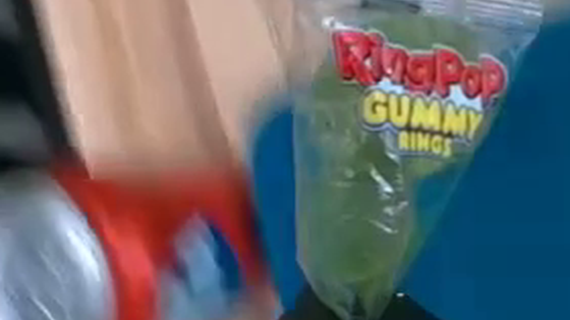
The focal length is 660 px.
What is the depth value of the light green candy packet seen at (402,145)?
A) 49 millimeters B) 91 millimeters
B
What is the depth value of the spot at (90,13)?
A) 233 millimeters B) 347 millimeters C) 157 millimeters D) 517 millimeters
B
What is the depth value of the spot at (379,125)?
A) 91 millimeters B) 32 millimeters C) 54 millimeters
A
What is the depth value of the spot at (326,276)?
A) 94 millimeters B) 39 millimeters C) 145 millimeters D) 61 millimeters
A
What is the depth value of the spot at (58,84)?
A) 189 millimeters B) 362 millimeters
B
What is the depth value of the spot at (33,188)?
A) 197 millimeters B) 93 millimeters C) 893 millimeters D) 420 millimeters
A
